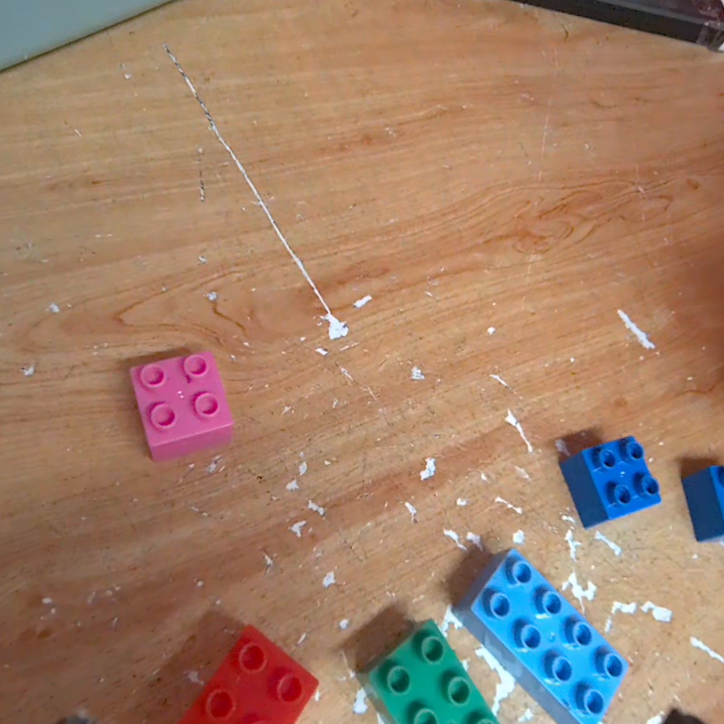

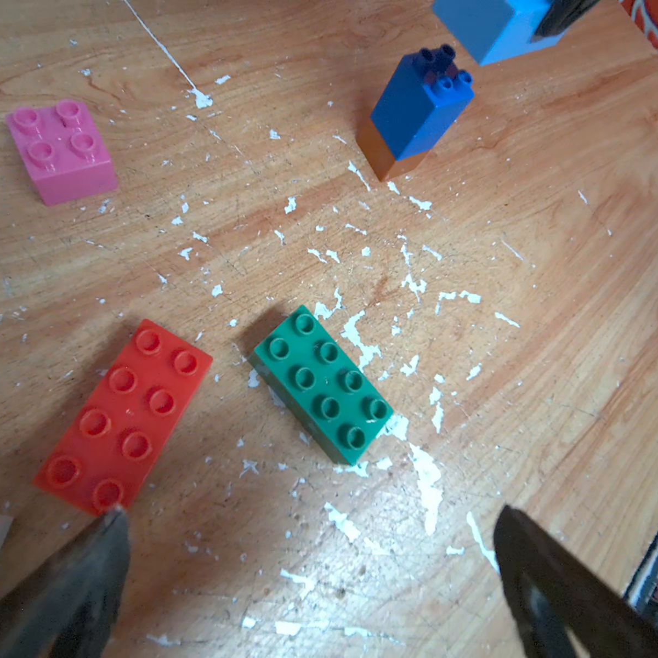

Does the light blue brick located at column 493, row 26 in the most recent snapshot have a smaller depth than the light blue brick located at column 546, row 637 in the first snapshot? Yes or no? Yes.
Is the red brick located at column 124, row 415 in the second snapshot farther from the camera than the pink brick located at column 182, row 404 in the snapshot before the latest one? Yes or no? No.
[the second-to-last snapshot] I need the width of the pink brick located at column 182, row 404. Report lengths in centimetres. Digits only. 3.2
